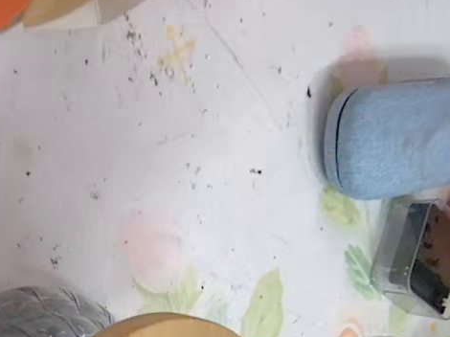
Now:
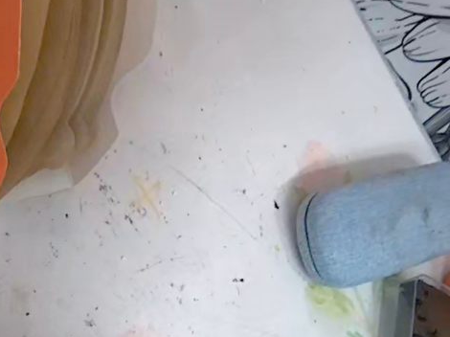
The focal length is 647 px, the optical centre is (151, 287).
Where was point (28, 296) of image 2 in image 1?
[31, 152]
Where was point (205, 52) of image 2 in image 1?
out of view
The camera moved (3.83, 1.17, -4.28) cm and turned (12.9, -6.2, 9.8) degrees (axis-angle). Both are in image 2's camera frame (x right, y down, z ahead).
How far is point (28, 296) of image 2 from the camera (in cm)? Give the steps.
Same point in image 1: (31, 152)
Lens distortion: small, but non-square pixels can throw off triangulation
Depth ≈ 32.5 cm
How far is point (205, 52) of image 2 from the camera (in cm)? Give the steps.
Same point in image 1: out of view, so can't triangulate
Depth ≈ 41.3 cm
